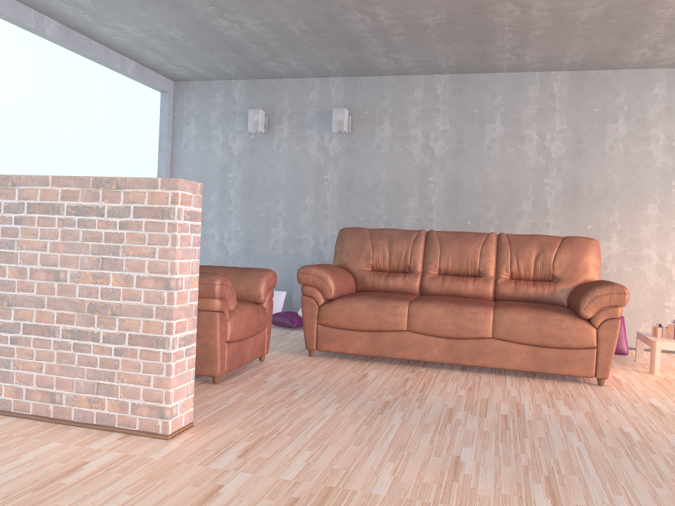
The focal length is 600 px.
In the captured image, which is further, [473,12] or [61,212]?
[473,12]

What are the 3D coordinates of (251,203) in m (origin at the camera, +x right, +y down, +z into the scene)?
(-0.90, -0.51, 6.25)

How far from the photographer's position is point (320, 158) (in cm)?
606

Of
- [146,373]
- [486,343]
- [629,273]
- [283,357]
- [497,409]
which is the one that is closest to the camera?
[146,373]

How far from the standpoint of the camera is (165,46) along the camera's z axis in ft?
17.3

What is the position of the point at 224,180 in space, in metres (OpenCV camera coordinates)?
(-1.19, -0.76, 6.33)

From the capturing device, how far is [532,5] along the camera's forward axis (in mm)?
4035

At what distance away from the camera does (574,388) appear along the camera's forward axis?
146 inches

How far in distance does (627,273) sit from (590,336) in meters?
1.87

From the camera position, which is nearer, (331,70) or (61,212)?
(61,212)

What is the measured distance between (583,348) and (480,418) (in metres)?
1.23

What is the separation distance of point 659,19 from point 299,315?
3692mm

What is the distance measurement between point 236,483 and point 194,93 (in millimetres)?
5179

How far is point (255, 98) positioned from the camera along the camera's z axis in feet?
20.5

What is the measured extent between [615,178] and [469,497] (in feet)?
13.7

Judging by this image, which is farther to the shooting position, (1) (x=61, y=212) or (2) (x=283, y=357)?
(2) (x=283, y=357)

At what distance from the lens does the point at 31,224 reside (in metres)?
2.59

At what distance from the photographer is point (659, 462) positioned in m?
2.44

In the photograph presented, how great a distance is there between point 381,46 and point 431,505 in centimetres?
398

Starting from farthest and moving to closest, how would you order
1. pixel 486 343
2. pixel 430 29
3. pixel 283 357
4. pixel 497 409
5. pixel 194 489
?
pixel 430 29 > pixel 283 357 > pixel 486 343 > pixel 497 409 > pixel 194 489

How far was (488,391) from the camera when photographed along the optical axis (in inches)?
139

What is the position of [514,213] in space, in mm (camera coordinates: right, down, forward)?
(1635, -370, 5578)

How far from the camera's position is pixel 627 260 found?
5.33m
